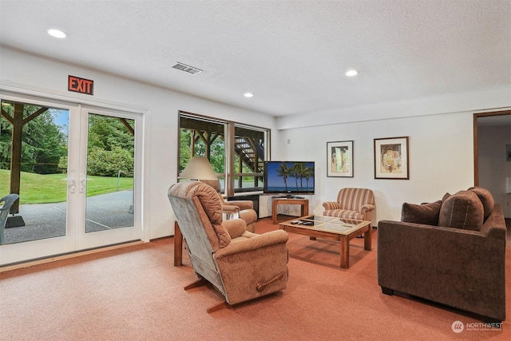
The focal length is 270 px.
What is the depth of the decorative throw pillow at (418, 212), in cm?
236.1
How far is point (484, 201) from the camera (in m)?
2.531
